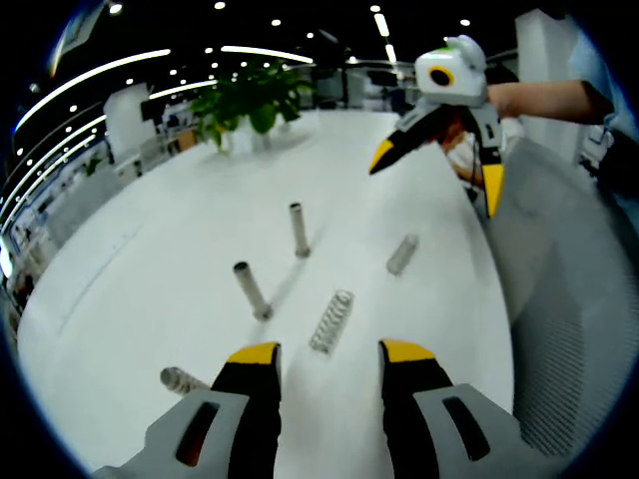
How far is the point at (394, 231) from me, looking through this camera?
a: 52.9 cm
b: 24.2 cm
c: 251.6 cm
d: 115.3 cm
b
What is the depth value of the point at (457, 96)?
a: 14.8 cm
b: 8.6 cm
a
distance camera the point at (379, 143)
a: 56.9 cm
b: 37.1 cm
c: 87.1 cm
a
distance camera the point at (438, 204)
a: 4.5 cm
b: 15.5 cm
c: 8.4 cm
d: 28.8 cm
d
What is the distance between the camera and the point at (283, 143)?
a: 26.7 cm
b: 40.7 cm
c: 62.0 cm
c
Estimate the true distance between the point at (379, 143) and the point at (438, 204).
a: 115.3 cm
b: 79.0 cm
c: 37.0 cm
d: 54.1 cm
c
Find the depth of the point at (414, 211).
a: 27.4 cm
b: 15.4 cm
a
